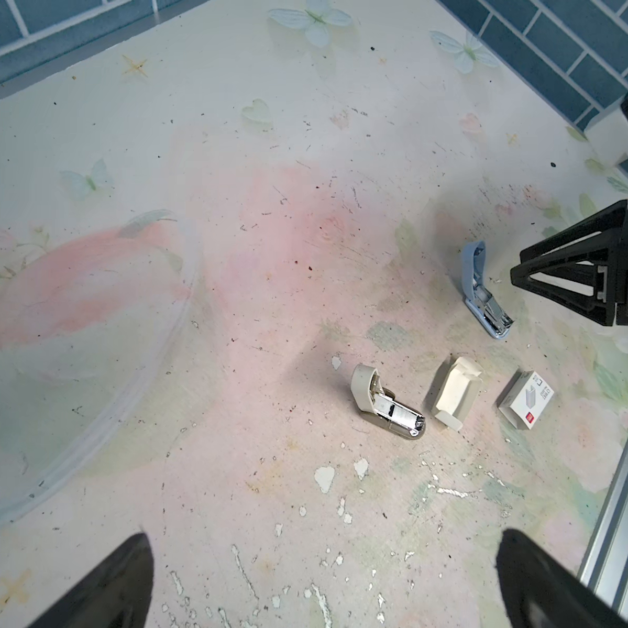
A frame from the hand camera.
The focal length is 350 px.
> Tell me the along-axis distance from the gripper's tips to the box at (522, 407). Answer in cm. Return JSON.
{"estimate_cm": 23.3}
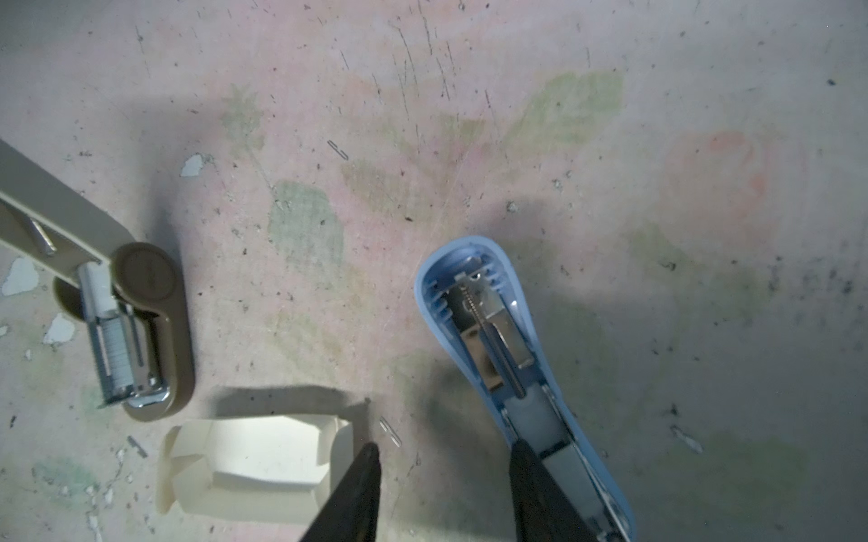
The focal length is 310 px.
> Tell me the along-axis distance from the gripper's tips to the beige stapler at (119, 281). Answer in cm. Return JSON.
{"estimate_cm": 4.0}
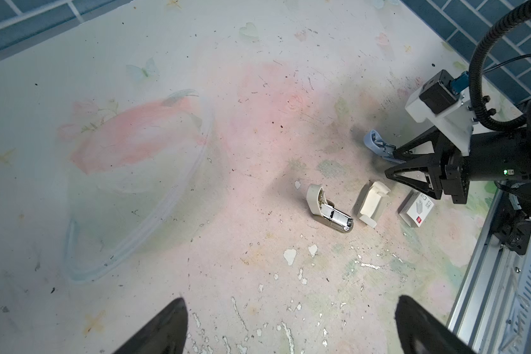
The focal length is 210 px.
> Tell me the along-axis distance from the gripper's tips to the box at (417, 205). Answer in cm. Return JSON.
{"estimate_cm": 23.8}
